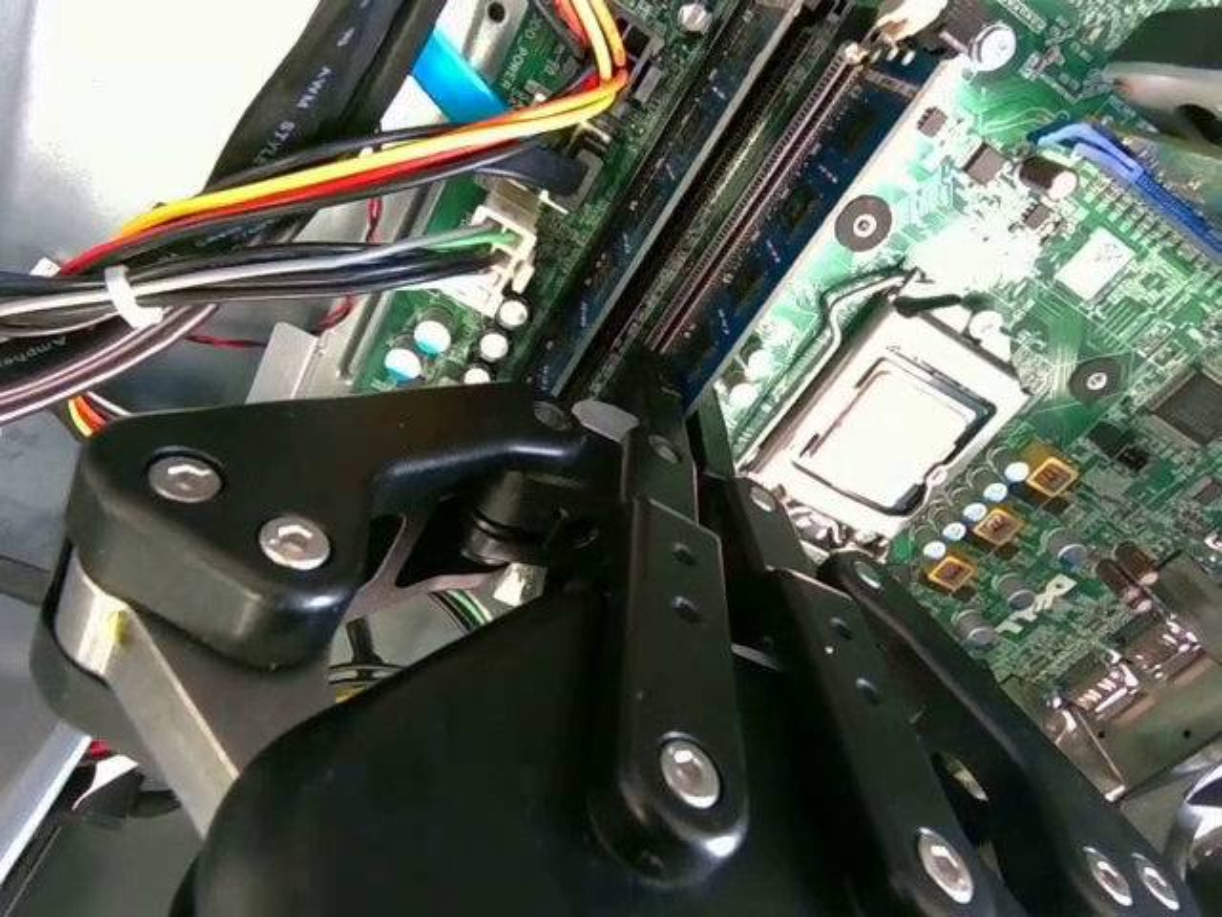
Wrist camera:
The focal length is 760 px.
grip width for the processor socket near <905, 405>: 0.055 meters
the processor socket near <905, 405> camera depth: 0.179 meters
